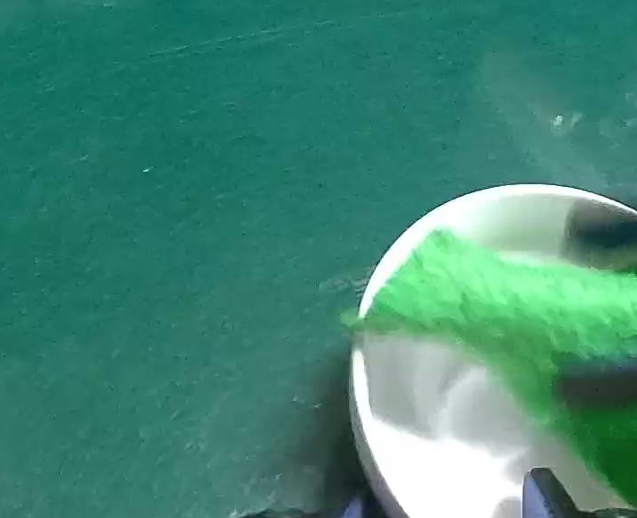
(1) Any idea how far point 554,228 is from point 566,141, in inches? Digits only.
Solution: 4.7
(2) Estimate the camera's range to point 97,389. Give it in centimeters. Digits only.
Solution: 18.5
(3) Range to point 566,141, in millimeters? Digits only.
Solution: 262
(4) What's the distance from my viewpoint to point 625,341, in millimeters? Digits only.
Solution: 123
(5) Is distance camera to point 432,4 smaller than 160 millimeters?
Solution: nope
